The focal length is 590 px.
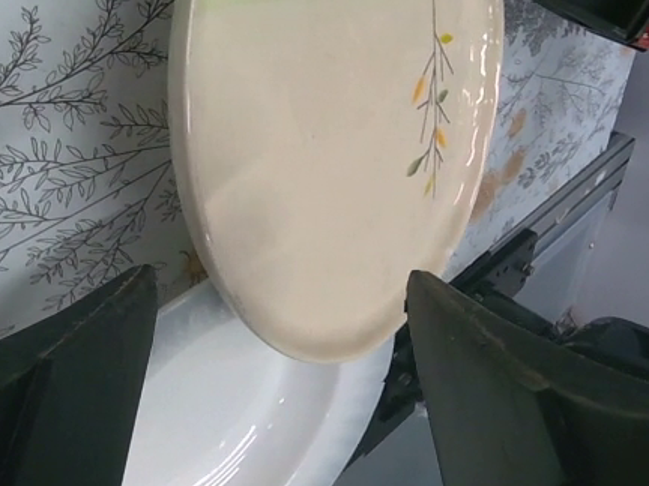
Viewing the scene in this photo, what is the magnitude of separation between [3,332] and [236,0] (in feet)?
0.43

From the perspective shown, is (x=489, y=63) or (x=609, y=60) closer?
(x=489, y=63)

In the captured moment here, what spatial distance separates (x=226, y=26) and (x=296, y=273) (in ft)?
0.31

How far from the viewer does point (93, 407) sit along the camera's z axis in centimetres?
10.2

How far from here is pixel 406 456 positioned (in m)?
0.57

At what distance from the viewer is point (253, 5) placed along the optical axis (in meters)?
0.17

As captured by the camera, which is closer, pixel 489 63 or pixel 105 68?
pixel 105 68

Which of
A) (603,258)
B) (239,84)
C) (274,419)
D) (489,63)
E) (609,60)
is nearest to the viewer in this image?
(239,84)

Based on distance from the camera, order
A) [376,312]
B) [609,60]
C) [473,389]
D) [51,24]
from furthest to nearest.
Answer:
[609,60] → [376,312] → [51,24] → [473,389]

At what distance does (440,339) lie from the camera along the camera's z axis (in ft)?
0.39

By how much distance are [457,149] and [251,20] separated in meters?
0.15

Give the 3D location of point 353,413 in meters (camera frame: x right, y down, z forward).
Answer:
(0.015, 0.092, 0.327)

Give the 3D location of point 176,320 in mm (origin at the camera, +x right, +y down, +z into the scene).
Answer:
(-48, 25, 190)

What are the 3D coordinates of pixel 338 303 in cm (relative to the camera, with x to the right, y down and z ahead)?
(0.6, 2.5, 24.3)

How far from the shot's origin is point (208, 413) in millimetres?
282

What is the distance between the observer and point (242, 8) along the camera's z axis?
0.552ft

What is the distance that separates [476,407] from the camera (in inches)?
3.87

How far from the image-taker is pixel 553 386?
0.257ft

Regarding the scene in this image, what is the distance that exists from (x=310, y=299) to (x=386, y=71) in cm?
9.7

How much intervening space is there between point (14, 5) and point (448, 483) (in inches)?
6.09

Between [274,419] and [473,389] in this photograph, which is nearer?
[473,389]

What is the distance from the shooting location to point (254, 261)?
198 mm

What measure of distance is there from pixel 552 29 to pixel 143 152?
29.8cm
